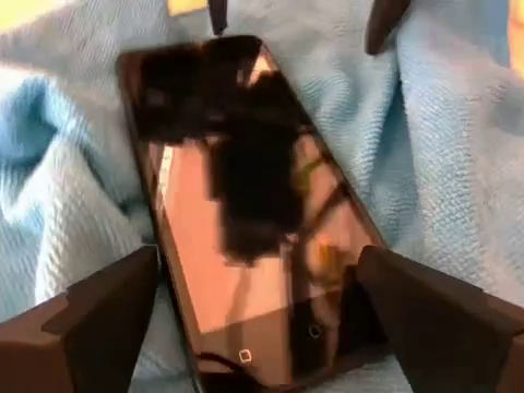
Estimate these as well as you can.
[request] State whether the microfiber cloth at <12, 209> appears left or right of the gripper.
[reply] left
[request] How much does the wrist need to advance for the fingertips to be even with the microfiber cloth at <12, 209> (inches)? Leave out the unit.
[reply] 0.8
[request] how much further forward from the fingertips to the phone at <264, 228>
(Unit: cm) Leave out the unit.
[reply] 1.3
